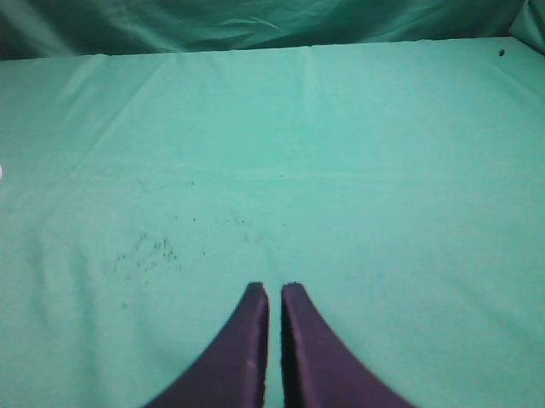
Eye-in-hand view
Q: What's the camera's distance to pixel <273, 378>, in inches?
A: 9.3 in
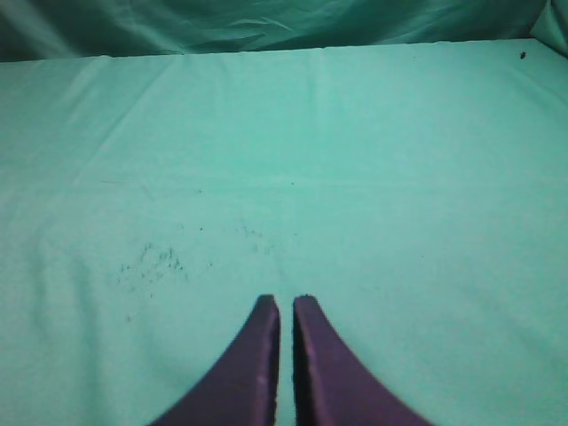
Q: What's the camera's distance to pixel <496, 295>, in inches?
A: 10.8 in
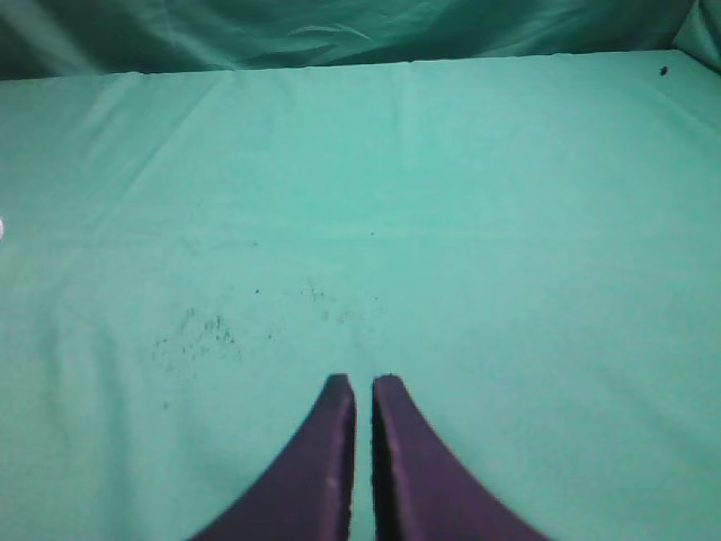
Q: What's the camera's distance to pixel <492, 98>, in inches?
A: 21.3 in
